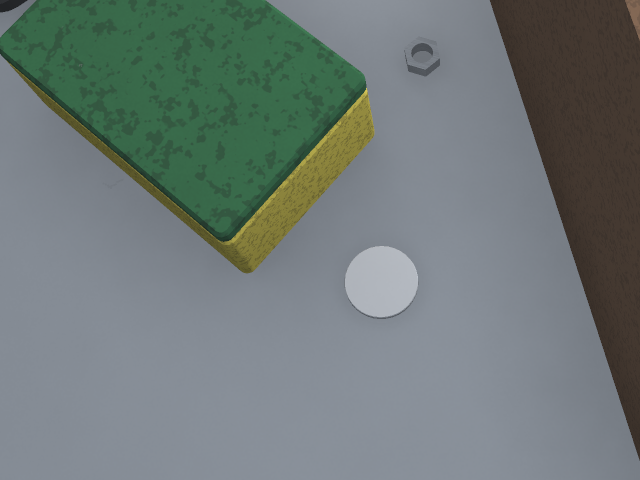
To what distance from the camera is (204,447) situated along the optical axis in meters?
0.293

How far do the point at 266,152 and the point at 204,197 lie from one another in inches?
0.77

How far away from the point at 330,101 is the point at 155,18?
5.5 centimetres

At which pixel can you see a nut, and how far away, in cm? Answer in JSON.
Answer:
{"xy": [418, 47], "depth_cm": 31.7}

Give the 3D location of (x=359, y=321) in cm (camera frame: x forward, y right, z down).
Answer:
(29.8, 1.1, 2.3)

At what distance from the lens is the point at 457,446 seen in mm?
285

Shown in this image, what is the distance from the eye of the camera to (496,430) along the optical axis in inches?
11.23

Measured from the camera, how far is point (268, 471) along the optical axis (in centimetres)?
28.9

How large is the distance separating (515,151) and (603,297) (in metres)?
0.057

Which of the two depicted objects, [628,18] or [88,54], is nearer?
[628,18]

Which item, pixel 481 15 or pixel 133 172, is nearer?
pixel 133 172

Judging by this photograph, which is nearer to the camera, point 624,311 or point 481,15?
point 624,311

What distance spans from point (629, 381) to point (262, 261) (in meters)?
0.106

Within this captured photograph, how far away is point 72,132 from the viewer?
1.066ft

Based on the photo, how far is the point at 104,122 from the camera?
0.281m

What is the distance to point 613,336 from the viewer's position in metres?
0.270

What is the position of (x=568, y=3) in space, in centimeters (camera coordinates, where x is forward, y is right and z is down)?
(22.6, 5.3, -5.0)

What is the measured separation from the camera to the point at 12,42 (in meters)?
0.291
